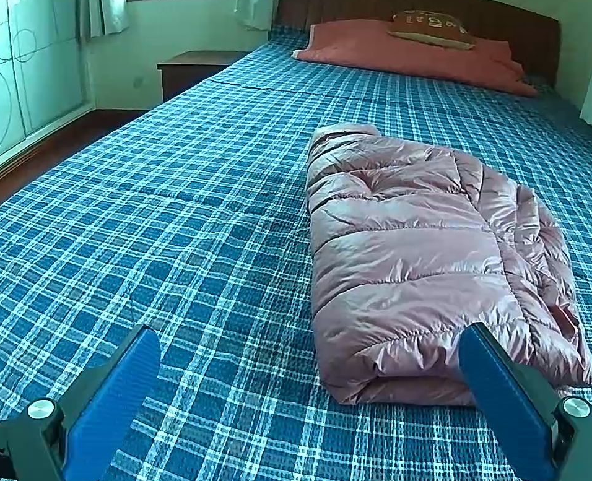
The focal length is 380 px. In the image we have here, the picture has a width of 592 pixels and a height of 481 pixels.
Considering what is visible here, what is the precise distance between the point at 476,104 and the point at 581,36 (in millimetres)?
1060

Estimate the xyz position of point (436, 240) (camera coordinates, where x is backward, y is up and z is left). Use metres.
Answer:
(-0.332, 0.000, -0.127)

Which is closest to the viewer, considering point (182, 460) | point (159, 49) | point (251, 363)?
point (182, 460)

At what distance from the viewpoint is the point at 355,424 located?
0.854 feet

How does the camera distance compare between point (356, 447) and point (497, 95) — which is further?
point (497, 95)

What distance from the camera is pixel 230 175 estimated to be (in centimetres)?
56.2

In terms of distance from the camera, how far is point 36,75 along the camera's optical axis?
6.250 feet

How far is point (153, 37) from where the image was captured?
83.58 inches

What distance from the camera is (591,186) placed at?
645 millimetres

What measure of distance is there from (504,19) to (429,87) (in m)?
0.91

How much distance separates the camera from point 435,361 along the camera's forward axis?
0.24 meters

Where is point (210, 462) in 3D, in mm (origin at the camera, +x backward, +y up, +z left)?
(-230, -153, 60)

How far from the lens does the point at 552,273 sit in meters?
0.34

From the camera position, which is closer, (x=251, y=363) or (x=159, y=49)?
(x=251, y=363)

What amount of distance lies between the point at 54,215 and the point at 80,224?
0.06 m

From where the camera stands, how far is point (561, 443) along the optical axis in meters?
0.06

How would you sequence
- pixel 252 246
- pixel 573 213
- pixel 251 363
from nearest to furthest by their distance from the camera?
1. pixel 251 363
2. pixel 252 246
3. pixel 573 213

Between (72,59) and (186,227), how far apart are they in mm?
2622

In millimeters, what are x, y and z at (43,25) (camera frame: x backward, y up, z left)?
(-1803, 1380, 1663)

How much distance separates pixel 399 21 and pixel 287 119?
42.50 inches

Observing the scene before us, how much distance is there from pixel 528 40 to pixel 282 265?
1933mm

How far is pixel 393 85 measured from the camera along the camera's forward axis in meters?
1.13

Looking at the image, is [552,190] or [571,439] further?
[552,190]
